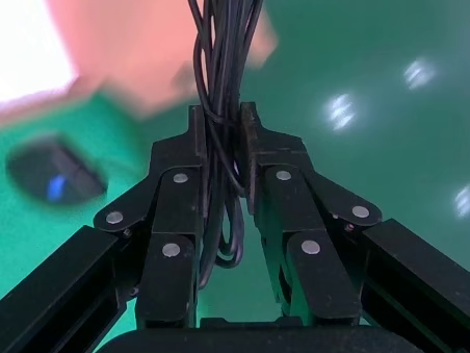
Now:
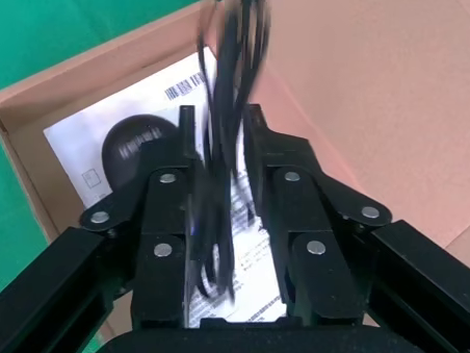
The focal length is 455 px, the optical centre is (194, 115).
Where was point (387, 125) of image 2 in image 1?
out of view
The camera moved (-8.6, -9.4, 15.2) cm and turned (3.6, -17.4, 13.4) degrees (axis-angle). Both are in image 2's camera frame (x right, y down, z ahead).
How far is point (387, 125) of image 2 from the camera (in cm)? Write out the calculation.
Same point in image 1: out of view, so can't triangulate
Estimated depth ~ 32.1 cm
